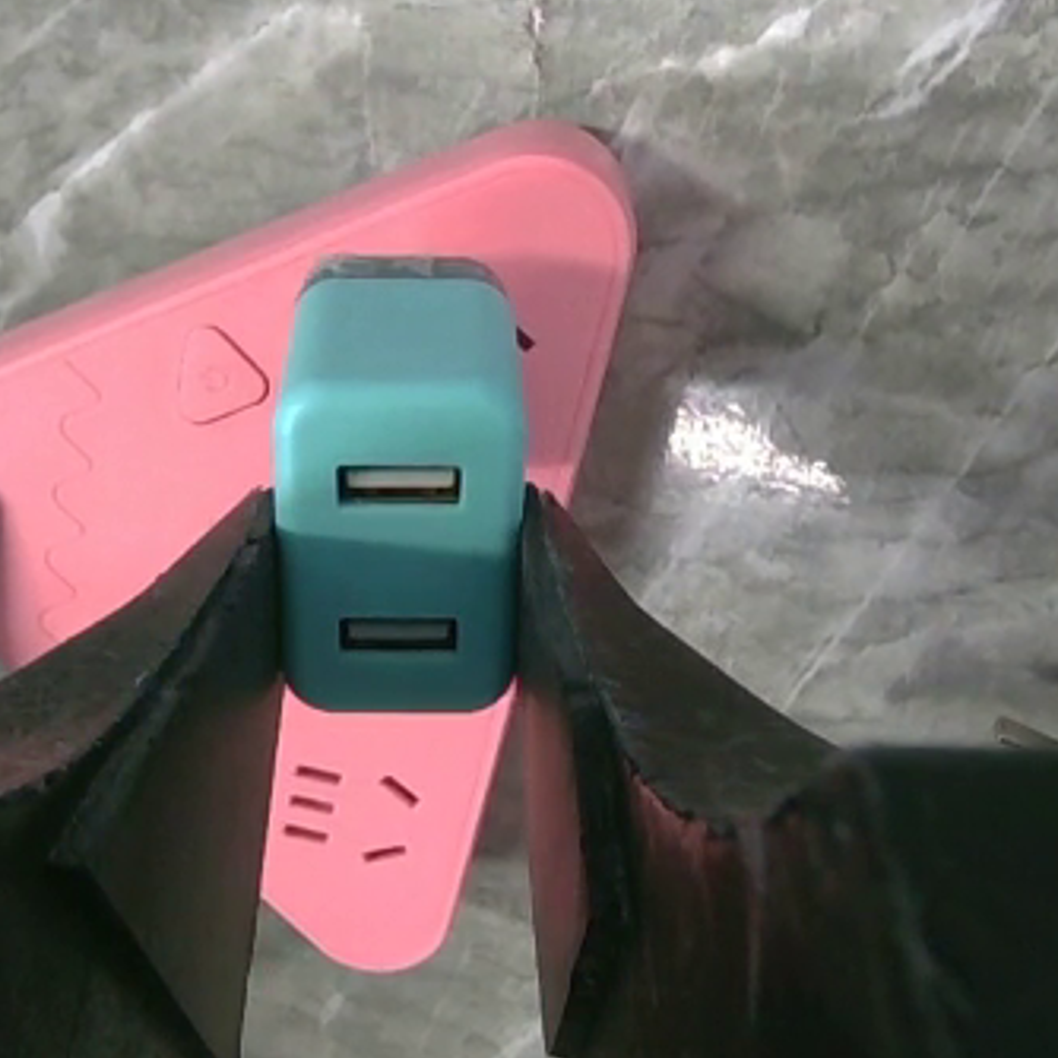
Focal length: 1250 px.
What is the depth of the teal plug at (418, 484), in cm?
12.7
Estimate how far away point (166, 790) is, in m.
0.069
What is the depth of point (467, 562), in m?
0.128
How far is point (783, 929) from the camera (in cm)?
3.1
